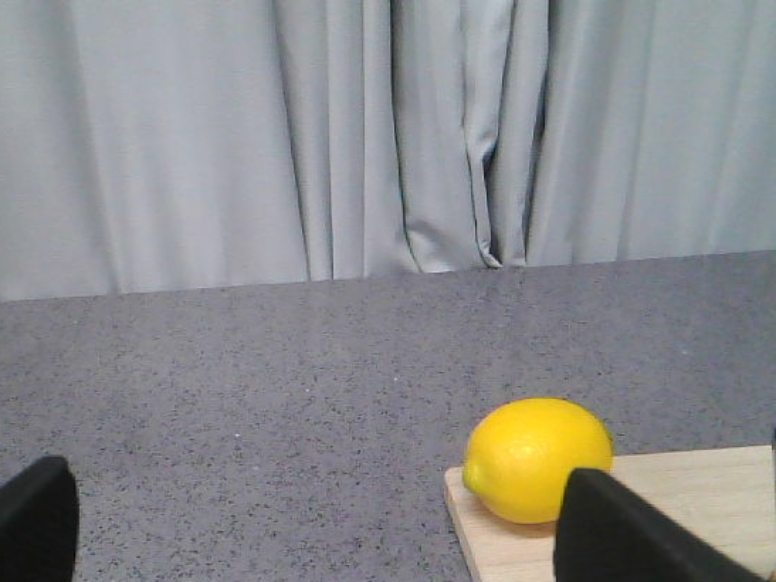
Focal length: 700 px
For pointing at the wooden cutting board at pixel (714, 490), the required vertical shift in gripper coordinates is down.
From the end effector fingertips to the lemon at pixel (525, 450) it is 10.9 in.
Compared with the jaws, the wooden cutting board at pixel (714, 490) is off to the right.
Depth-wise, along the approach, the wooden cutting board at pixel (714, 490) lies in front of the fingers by 10.0 in.
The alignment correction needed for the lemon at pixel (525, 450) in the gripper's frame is 4.3 in to the right and 4.9 in down.
